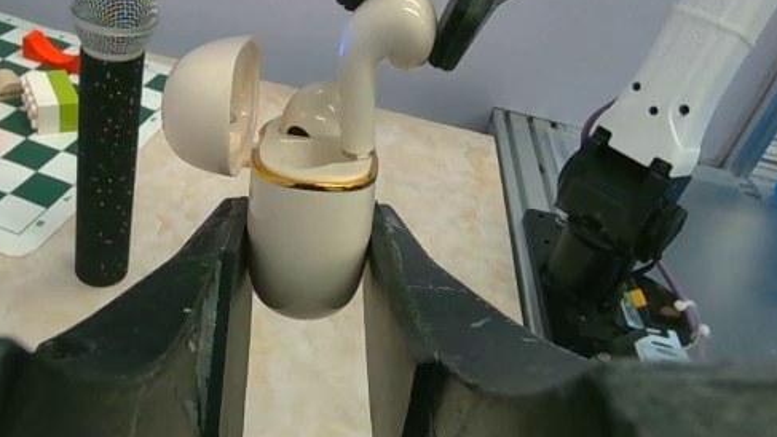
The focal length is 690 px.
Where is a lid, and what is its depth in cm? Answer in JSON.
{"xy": [211, 93], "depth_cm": 11.3}
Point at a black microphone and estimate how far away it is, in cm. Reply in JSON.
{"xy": [112, 3], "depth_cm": 39.5}
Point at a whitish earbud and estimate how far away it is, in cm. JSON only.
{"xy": [390, 29], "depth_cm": 11.3}
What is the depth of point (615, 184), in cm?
50.6
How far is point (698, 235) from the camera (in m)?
0.71
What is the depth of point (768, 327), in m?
0.60
